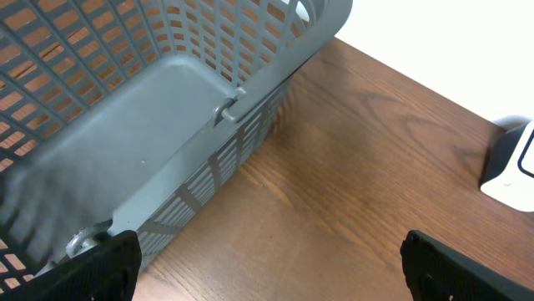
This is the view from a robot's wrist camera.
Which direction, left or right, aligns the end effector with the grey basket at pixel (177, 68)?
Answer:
left
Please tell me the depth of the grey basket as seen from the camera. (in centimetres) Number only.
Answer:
46.9
